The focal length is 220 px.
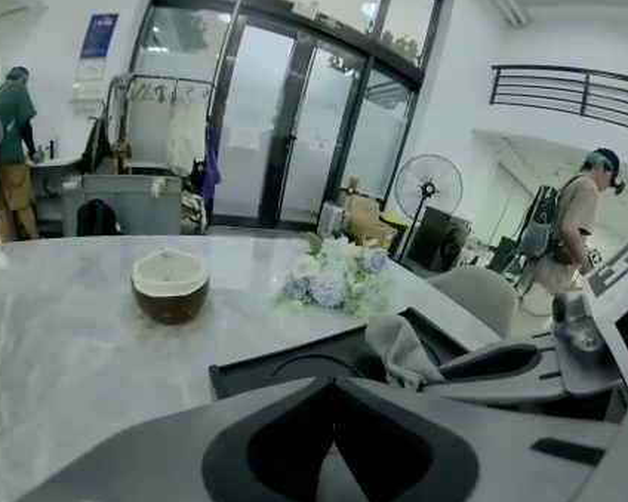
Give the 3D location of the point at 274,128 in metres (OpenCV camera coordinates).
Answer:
(-0.460, -1.414, 2.430)

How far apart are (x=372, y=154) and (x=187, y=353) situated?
10.651 ft

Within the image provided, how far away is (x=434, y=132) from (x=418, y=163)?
681mm

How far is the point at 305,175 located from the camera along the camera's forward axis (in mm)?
2777

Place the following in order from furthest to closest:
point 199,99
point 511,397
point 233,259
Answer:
point 199,99
point 233,259
point 511,397

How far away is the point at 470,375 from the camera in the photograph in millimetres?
134

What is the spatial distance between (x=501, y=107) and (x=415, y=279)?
4.045 meters

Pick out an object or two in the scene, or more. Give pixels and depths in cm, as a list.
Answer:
- box [280,369]: 16.3 cm
- cloth [394,344]: 15.6 cm

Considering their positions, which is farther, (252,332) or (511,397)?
(252,332)

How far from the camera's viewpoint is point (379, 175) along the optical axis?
312.8 centimetres

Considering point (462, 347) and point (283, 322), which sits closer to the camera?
point (462, 347)

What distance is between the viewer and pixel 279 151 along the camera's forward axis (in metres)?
2.559

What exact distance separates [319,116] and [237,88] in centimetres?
98.2

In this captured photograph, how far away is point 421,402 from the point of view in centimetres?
6.8

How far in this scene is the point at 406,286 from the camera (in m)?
0.526

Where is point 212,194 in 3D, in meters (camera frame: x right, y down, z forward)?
(-1.098, -0.618, 2.330)

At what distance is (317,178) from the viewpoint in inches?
112.03

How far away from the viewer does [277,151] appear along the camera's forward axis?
2549mm
